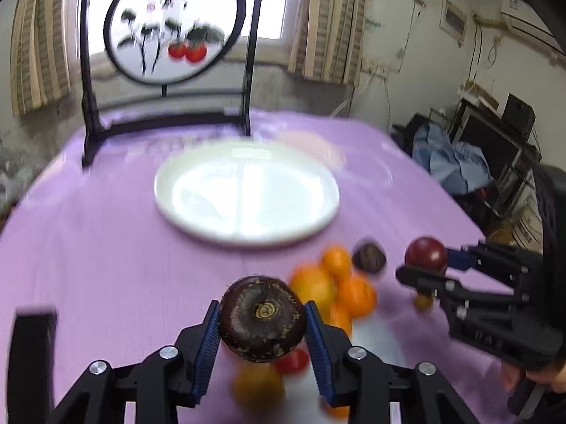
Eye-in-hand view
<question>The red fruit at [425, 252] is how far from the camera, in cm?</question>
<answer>Approx. 15.1 cm</answer>
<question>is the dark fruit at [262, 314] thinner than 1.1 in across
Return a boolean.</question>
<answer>False</answer>
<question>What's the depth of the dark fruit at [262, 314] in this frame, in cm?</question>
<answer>Approx. 10.5 cm</answer>
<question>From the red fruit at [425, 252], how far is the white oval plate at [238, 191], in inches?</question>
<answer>Approx. 10.3 in</answer>
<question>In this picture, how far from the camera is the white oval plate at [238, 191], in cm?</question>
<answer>Approx. 34.2 cm</answer>
